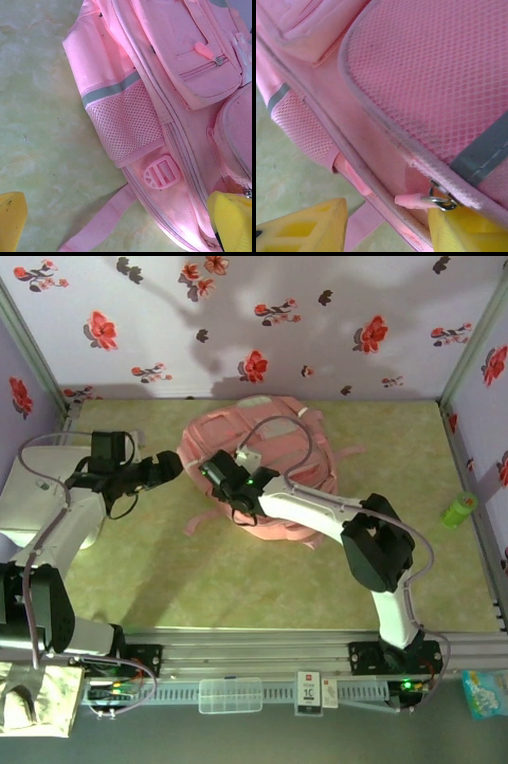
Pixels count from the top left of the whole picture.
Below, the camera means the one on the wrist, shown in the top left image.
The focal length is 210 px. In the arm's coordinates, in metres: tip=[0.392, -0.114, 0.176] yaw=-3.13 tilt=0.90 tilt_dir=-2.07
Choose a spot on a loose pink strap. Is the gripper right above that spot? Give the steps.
Loose pink strap: pixel (98, 222)
Going straight down, the gripper lands at: (44, 181)
Error right in the image: about 0.069 m
Error up in the image: about -0.049 m
Image right, in the arm's axes = (cos(yaw), sin(yaw)) = (cos(-3.13), sin(-3.13)) = (-1.000, -0.012)
Image up, in the arm's axes = (-sin(yaw), cos(yaw)) = (0.012, -1.000)
Move = error right * image right + error up * image up = 0.069 * (-1.000, -0.012) + (-0.049) * (0.012, -1.000) = (-0.070, 0.048) m
New position = tip + move = (0.392, -0.114) + (-0.070, 0.048) = (0.322, -0.066) m
Length of the move = sqrt((-0.070)^2 + 0.048^2) = 0.085 m
Lined up (within 0.02 m)? 0.085 >= 0.02, so no
